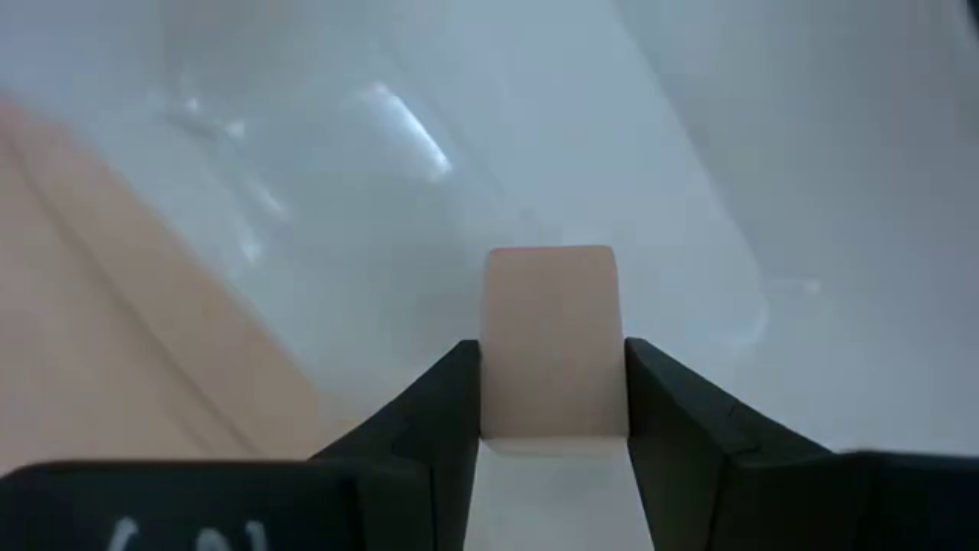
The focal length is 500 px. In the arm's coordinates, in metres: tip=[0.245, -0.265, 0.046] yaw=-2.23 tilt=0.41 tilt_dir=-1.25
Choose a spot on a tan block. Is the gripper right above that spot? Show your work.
Tan block: pixel (551, 328)
Where the gripper would land: (543, 364)
Offset right in the image ~ -0.001 m
Offset up in the image ~ 0.009 m
Image right, in the arm's axes = (cos(yaw), sin(yaw)) = (cos(-2.23), sin(-2.23)) = (-0.612, -0.790)
Image up, in the arm's axes = (-sin(yaw), cos(yaw)) = (0.790, -0.612)
Move = offset right * image right + offset up * image up = -0.001 * (-0.612, -0.790) + 0.009 * (0.790, -0.612) = (0.008, -0.005) m
Goal = tip + move = (0.245, -0.265) + (0.008, -0.005) = (0.253, -0.270) m
Distance to move = sqrt(0.008**2 + (-0.005)**2) = 0.009 m
Lined up (within 0.02 m)? 0.009 < 0.02, so yes
